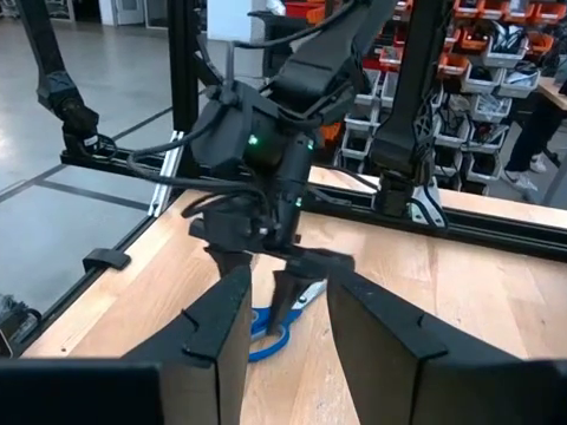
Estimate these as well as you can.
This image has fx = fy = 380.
[request] Depth to the surface at (143, 131), please. Answer in m. Format: JSON
[reply] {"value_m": 3.06}
[request] The surface at (517, 190) or the surface at (481, 154), which one's closer? Format: JSON
[reply] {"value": "surface at (481, 154)"}
[request] How much distance separates the camera from the surface at (359, 283) in m? Format: JSON
[reply] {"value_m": 0.09}
[request] Work out how far the surface at (143, 131) is from the surface at (359, 283). Answer in m. Format: JSON
[reply] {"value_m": 3.26}
[request] the surface at (382, 318) further than 0.2 m from cam
Format: JSON
[reply] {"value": false}
[request] Is the distance from the camera to the surface at (463, 19) greater than the distance to the surface at (392, 320)? Format: JSON
[reply] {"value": true}
[request] Between the surface at (382, 318) and the surface at (463, 19), what's the distance in m? Format: JSON
[reply] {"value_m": 2.20}
